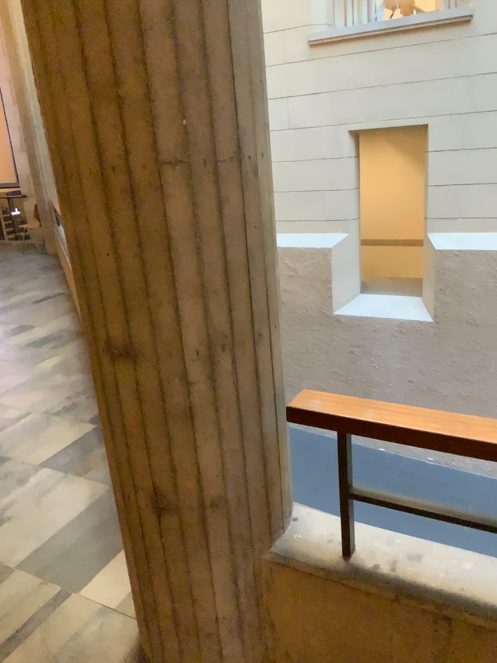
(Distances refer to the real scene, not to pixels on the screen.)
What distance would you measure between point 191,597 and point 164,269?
939 mm

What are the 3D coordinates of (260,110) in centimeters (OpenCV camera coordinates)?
(3, -50, 127)

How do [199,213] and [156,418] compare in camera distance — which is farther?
[156,418]

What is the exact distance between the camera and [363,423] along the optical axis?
53.2 inches

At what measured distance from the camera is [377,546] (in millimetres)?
1571

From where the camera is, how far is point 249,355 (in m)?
1.41

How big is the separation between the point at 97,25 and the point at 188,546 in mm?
1259

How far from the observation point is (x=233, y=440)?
1442mm

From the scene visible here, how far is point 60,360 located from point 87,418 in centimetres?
111

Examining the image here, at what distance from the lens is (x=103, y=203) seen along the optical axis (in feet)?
4.08

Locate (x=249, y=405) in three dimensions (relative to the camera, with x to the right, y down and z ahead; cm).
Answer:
(0, 19, 145)

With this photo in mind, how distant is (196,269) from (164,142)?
0.28 meters

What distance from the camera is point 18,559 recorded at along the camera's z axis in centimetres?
233

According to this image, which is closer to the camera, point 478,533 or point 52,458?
point 478,533

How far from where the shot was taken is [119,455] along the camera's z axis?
4.94ft

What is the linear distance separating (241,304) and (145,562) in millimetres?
795

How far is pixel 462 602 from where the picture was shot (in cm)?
137

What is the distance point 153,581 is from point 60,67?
1.33 metres

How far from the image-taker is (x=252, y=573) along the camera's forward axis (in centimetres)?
159

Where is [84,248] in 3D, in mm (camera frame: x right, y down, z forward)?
(-387, -196, 1332)

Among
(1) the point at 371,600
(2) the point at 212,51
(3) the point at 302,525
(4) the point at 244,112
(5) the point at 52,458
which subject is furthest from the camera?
(5) the point at 52,458

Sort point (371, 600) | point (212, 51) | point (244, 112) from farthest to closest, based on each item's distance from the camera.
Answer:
point (371, 600) > point (244, 112) > point (212, 51)

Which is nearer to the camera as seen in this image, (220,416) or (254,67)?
(254,67)
